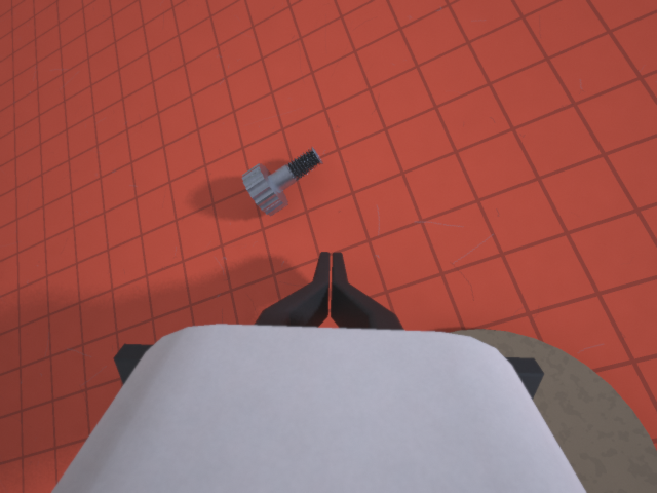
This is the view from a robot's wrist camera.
What's nearer the camera in this picture, point 430,79 or point 142,162?
point 430,79
Let me know the depth of the bolt at 278,181.
~6.2 inches
Point 223,283 and point 504,192: which of them is farther from the lens?
point 223,283
Need the closer of point 272,177 and point 31,381 to the camera.
point 272,177
How far from the camera would you say point 307,280 is?
~6.4 inches
What is the distance between point 142,162 and the bolt at 278,181, measured point to point?
~4.2 inches
how far apart point 504,192 and point 31,381
~10.9 inches
dist point 272,177 to point 430,79?
~3.5 inches
